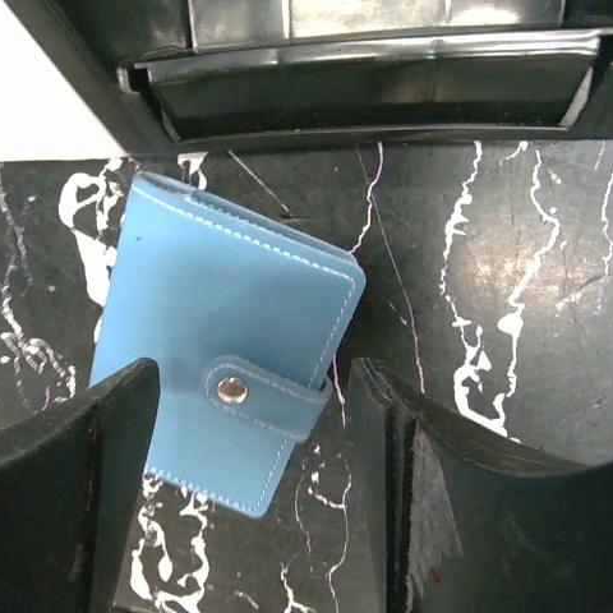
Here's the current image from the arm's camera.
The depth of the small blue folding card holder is 15 cm.
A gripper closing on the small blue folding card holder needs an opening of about 8 cm.
